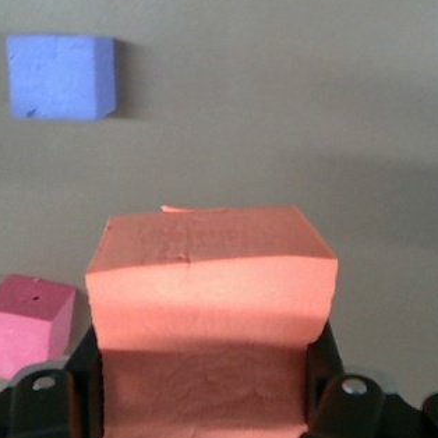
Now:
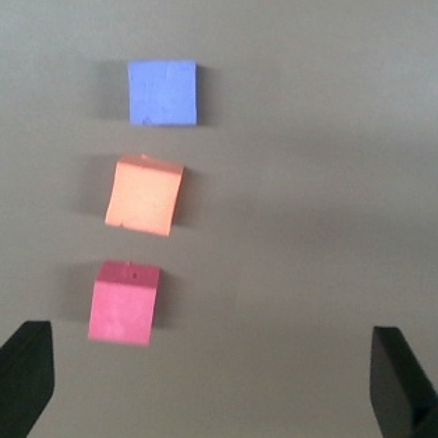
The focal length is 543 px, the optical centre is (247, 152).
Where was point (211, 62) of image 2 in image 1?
[135, 35]
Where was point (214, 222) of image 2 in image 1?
hidden
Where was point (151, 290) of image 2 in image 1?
[46, 322]
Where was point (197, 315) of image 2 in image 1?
hidden
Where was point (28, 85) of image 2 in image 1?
out of view
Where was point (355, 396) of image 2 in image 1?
out of view
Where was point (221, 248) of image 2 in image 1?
hidden
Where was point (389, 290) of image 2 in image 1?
[363, 333]
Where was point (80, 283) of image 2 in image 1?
out of view
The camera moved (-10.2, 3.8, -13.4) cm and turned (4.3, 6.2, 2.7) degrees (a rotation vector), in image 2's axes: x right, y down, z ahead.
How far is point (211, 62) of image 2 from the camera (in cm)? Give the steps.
Match in image 1: (135, 35)
Lens distortion: small
Corrected for the turn = (135, 35) rotated by (-4.3, -6.2, -2.7) degrees = (69, 81)
Parallax in x = 69 - 211 = -142 px
Pixels from centre = 69 - 247 = -178 px
Depth = (focal length × move right - pixels from centre × move ahead) / parallax = (543 × (-10.2) - (-178) × (-13.4)) / (-142) = (-5538.6 - 2385.2) / (-142) = -7923.8 / (-142) = 55.8 cm
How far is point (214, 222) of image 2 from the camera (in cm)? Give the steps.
Match in image 1: hidden, so can't triangulate
Estimated depth ≈ 58.4 cm
